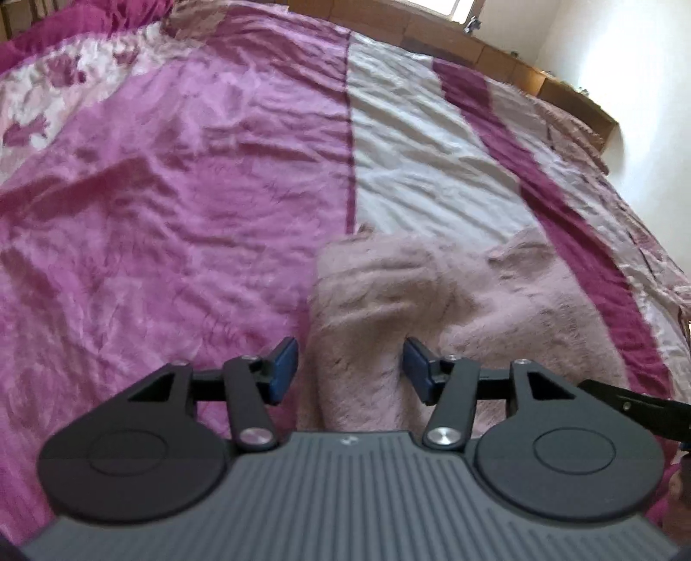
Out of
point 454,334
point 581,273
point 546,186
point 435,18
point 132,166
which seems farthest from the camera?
point 435,18

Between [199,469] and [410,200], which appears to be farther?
[410,200]

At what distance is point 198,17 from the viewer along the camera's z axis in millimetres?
742

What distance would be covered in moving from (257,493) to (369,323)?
4.55 inches

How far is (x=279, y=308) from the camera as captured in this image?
0.210 metres

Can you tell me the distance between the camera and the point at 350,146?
1.353 feet

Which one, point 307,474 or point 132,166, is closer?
point 307,474

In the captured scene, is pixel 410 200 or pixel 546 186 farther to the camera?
pixel 546 186

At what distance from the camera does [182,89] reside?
41.0 cm

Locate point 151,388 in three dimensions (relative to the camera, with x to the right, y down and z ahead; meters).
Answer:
(-0.057, 0.036, 0.074)

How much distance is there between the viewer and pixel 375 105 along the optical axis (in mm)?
534

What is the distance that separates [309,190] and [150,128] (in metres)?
0.233

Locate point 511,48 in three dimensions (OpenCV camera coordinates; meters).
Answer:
(1.520, -2.031, 2.213)

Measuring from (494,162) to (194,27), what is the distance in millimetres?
980

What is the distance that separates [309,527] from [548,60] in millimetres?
3446

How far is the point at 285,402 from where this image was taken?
156 mm

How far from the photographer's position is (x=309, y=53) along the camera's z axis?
65.8 cm

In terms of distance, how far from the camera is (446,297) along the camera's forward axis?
18.0cm

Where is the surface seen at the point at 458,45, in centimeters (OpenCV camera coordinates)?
(80.8, -164.0, 189.2)

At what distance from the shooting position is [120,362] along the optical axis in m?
0.138

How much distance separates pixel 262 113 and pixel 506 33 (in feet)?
9.820

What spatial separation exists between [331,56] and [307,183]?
56.8 centimetres

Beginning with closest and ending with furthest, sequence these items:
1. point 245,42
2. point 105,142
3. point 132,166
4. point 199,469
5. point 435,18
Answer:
point 199,469
point 132,166
point 105,142
point 245,42
point 435,18
